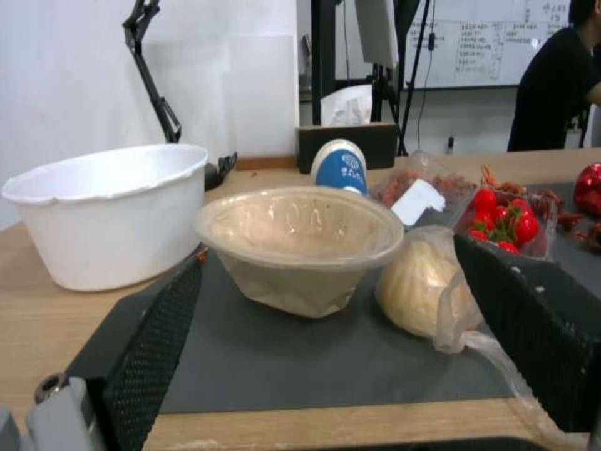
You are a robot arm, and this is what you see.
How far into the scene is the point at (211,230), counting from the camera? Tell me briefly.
Depth: 29.6 centimeters.
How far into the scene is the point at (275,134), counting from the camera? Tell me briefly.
Depth: 73.6 centimeters.
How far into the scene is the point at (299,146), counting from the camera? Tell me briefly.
Depth: 67.8 centimeters.
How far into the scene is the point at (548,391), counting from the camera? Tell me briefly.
Depth: 7.8 centimeters.
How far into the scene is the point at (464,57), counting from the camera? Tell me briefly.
Depth: 241.6 centimeters.
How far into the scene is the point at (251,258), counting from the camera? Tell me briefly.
Depth: 22.6 centimeters.
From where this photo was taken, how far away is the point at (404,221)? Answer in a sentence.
That's 38.4 centimeters.
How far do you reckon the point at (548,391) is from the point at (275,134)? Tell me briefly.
Around 69.8 centimeters.
